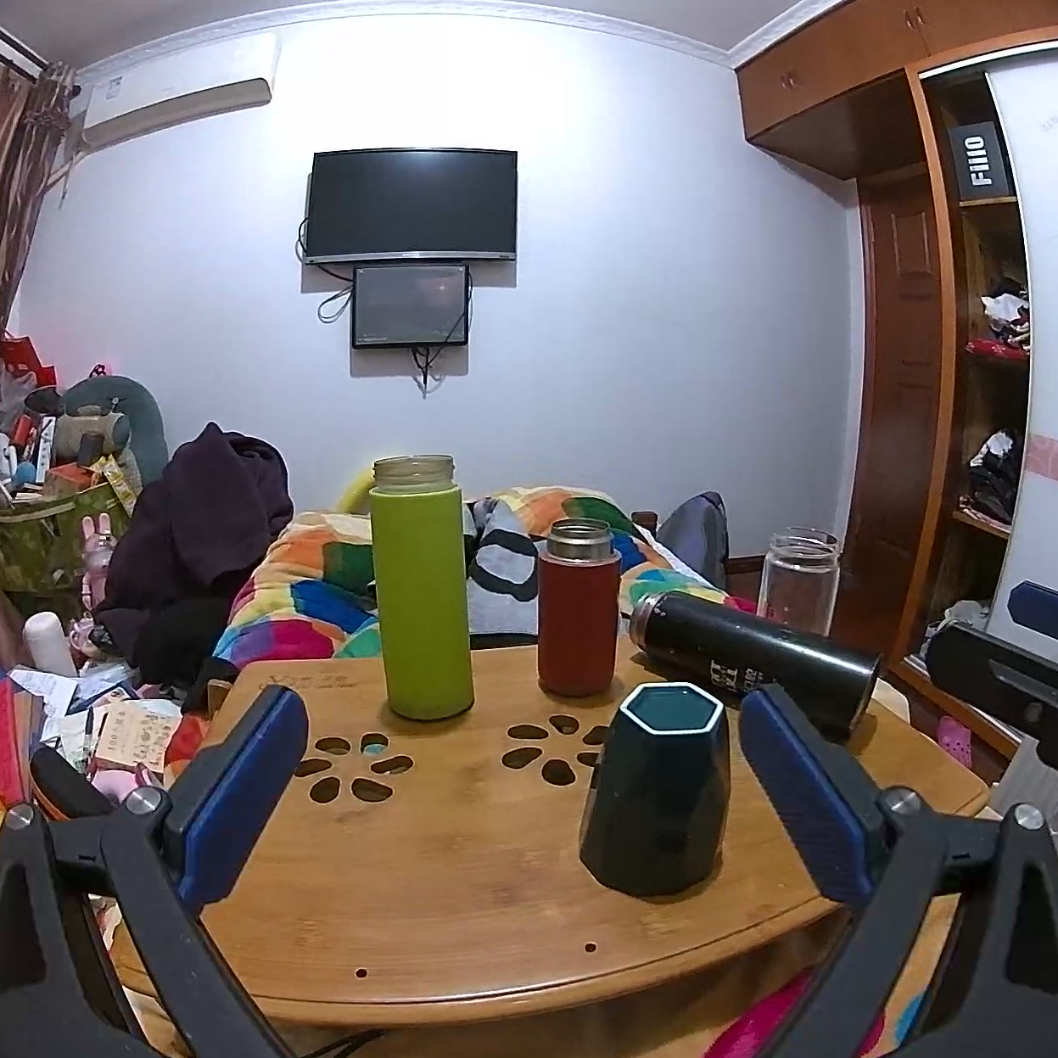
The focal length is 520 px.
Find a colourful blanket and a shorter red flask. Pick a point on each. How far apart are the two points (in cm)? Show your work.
Colourful blanket: pixel (321, 579), depth ≈ 85.0 cm
Shorter red flask: pixel (578, 609), depth ≈ 37.2 cm
Offset in the image plane ≈ 38.9 cm
Depth offset = 85.0 - 37.2 = 47.8 cm
Distance = √(offset in the image plane² + depth offset²) = √(38.9² + 47.8²) = 61.6 cm
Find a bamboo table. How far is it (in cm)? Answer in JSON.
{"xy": [457, 893], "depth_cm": 20.9}
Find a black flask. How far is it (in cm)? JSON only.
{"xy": [758, 664], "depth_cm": 34.6}
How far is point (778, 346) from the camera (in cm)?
207.1
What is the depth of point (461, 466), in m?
1.926
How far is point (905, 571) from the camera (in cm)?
196.7
